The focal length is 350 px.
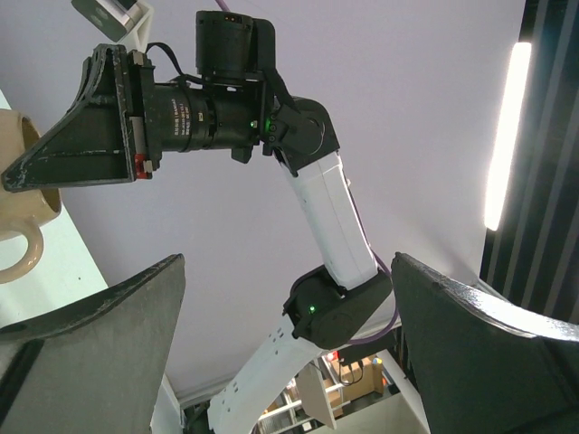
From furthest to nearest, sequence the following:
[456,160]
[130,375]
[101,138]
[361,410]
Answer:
[361,410] → [456,160] → [101,138] → [130,375]

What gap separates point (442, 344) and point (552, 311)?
2.96 m

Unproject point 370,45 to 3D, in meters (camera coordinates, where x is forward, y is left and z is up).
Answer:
(0.642, -0.142, 0.319)

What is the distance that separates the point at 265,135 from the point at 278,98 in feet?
0.12

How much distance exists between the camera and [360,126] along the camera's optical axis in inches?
28.03

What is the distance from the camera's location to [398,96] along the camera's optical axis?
71.0cm

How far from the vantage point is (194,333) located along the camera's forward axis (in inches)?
32.05

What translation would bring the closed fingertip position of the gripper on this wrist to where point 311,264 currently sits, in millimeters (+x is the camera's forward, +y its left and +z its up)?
(693, -47, -88)

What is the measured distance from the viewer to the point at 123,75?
0.26 m

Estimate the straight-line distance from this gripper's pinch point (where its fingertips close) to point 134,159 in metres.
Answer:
0.19

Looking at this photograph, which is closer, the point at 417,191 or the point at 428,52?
the point at 428,52

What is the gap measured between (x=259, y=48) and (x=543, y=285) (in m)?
2.84

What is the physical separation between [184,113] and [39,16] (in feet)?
1.17

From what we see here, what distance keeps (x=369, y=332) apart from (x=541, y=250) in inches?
77.59

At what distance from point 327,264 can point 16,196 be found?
31.6 centimetres

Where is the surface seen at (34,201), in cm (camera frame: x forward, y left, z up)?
(25.8, 19.0, 1.4)

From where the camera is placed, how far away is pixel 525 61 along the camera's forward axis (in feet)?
6.77

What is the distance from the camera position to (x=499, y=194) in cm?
247.8

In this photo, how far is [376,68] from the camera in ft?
2.19

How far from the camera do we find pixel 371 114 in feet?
2.32

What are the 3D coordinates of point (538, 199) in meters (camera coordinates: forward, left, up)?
(2.284, -1.606, 0.134)

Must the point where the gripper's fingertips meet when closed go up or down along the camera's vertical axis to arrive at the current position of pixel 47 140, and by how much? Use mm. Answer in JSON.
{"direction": "up", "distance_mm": 73}

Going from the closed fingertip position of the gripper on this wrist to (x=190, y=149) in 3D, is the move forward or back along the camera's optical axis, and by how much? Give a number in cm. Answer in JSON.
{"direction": "forward", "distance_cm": 16.7}

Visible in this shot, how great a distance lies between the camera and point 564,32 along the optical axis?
6.039ft

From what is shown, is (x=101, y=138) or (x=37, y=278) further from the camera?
(x=37, y=278)

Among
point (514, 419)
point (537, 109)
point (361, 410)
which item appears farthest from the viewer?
point (361, 410)

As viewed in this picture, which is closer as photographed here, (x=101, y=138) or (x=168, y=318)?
(x=168, y=318)
